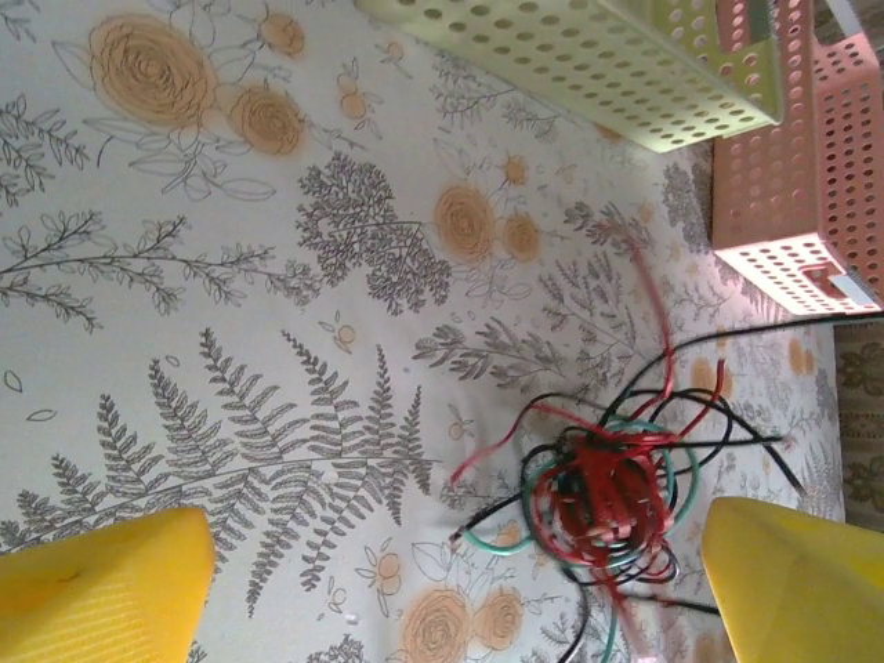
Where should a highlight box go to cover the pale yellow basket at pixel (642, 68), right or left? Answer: right
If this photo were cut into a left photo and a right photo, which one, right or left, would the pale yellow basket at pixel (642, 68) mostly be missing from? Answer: left
